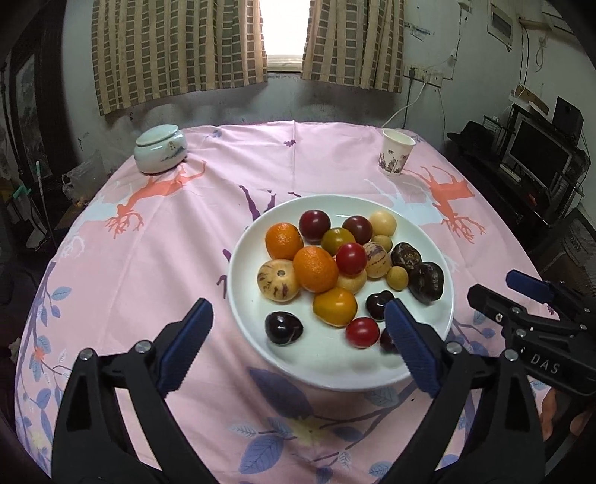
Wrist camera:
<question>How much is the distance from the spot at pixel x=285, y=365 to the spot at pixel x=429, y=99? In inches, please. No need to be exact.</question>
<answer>53 in</answer>
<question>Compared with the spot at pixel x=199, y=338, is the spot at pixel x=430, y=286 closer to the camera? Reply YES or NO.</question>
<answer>NO</answer>
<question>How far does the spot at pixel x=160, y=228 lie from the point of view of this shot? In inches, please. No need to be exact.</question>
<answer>12 in</answer>
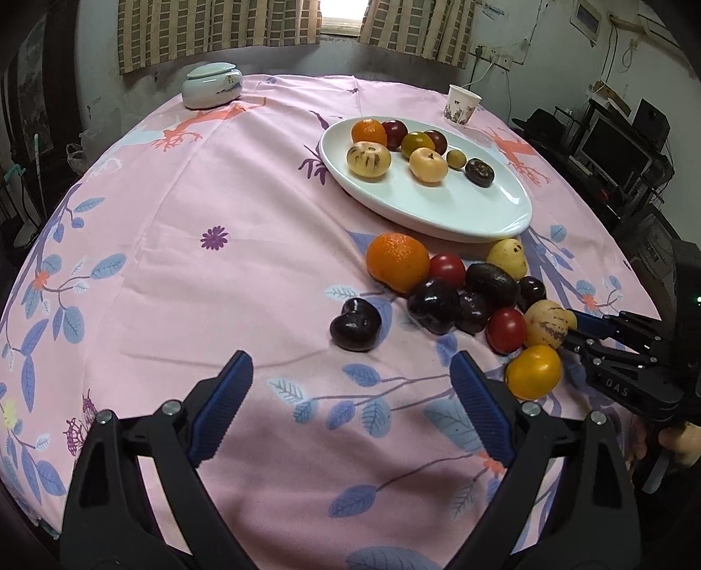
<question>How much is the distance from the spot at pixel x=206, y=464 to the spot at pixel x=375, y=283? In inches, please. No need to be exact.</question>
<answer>7 in</answer>
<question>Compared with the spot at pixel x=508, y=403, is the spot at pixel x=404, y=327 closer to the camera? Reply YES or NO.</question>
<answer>NO</answer>
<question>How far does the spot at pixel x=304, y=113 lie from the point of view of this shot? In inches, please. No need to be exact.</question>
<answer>15 in</answer>
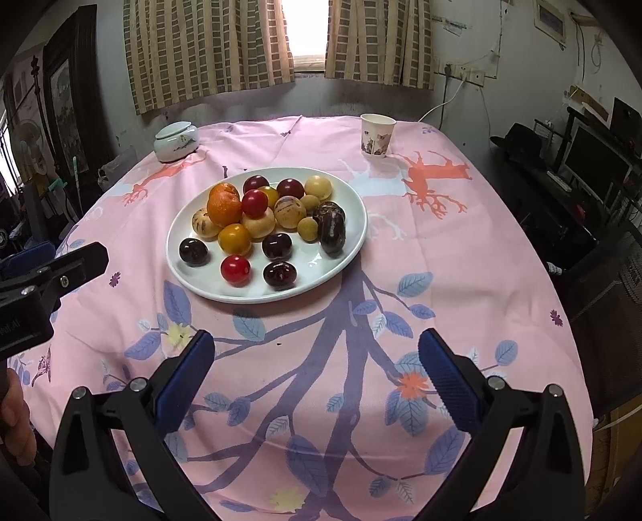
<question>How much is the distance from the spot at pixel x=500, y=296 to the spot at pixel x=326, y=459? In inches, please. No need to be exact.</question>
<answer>10 in</answer>
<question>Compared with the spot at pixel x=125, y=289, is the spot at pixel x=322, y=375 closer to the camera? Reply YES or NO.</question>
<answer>YES</answer>
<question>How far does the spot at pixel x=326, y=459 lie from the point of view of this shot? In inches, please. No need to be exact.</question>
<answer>6 in</answer>
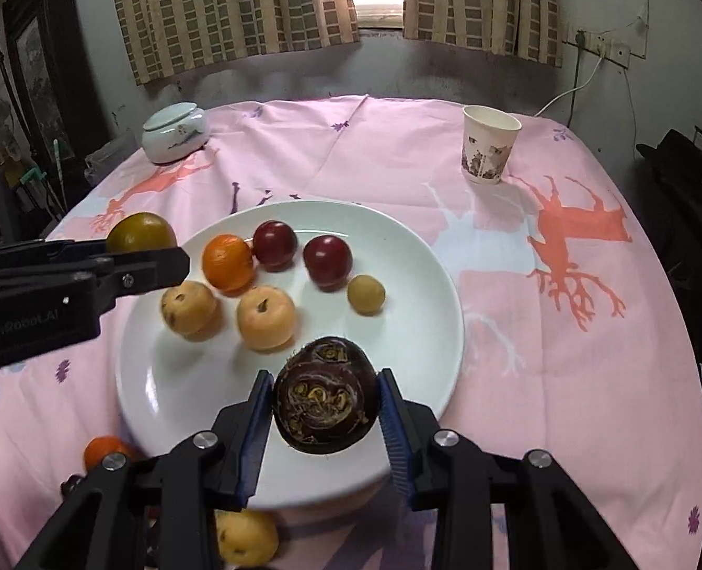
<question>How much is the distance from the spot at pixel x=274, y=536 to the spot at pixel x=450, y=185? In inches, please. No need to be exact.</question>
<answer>15 in</answer>
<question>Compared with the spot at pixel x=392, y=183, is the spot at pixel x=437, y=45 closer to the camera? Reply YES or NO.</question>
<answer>NO</answer>
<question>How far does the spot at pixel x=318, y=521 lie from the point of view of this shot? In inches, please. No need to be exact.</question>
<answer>6 in</answer>
